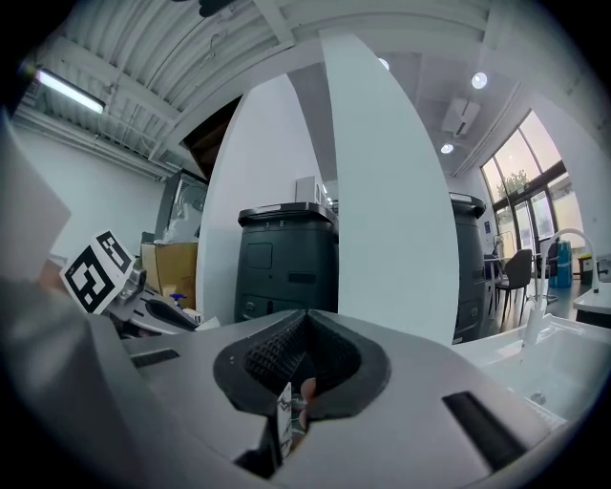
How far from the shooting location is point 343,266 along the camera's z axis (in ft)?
0.79

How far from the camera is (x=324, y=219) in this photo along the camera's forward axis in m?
0.66

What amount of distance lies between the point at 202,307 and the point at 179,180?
1.43 meters

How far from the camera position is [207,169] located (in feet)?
6.64

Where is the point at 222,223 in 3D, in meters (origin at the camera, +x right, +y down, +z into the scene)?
(-0.537, -0.111, 0.846)

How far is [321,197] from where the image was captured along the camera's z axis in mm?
2180

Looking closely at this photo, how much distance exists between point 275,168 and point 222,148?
0.66 meters

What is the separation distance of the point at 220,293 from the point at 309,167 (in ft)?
8.47

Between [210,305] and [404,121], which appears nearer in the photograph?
[404,121]

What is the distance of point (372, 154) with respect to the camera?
24.8 centimetres

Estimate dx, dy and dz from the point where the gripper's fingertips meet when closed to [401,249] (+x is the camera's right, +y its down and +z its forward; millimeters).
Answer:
(162, -38, 105)

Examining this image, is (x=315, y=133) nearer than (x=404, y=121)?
No

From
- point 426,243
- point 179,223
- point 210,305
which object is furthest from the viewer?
point 179,223

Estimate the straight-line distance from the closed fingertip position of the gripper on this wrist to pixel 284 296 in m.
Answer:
0.55

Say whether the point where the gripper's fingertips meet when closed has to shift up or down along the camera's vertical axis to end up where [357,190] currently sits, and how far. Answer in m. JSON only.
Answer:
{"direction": "up", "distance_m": 0.145}

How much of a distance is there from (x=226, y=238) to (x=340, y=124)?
34.80 inches

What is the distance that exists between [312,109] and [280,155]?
246.5cm

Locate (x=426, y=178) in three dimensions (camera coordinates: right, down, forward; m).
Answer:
(0.219, -0.114, 0.207)

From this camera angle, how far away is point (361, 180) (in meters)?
0.25

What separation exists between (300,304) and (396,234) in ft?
1.64

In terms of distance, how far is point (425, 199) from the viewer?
206mm

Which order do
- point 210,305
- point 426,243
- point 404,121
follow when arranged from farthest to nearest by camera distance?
point 210,305 → point 404,121 → point 426,243

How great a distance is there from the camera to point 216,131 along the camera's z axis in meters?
1.48

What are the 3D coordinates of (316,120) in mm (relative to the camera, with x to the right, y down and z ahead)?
(247, -3036, 3046)

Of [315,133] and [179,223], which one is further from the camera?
[315,133]

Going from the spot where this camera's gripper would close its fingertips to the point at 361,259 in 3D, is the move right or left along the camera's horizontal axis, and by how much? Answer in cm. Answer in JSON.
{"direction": "right", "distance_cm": 9.9}

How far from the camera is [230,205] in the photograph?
0.91 m
